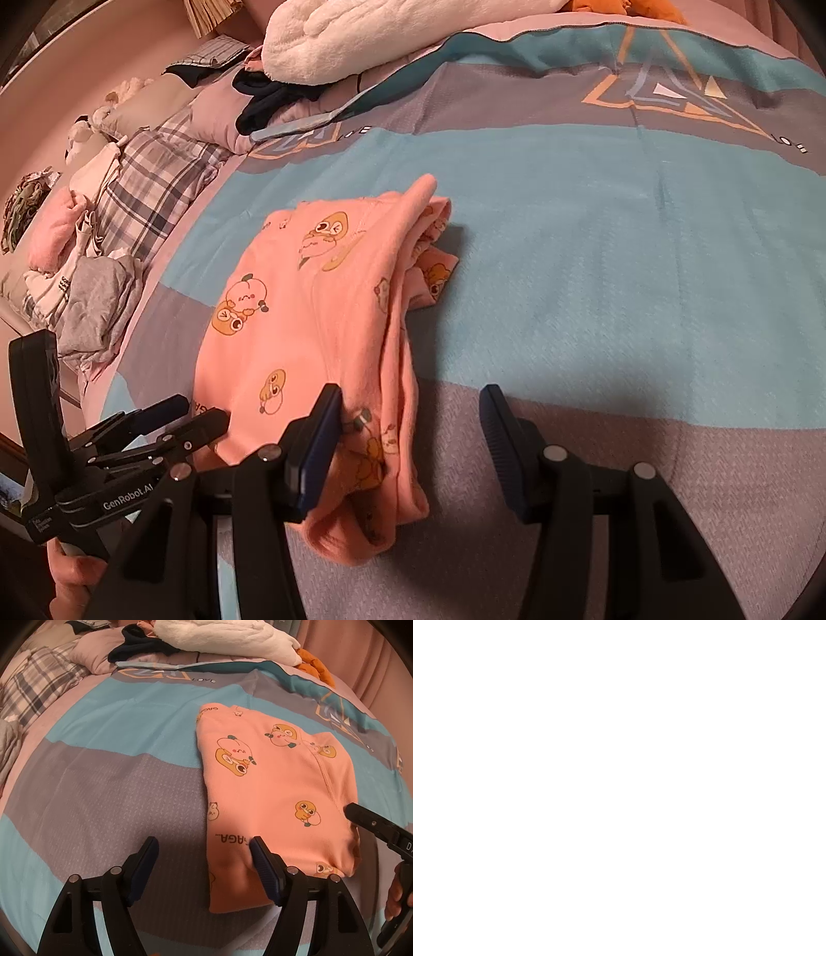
measured depth of the folded pink cartoon-print garment at (274, 785) ... 13 cm
the striped blue-grey bedspread at (108, 785) distance from viewpoint ... 13 cm
3D dist the spot at pixel (247, 911) to the folded pink cartoon-print garment at (274, 785) ... 10 cm
distance camera to the spot at pixel (163, 724) ... 18 cm
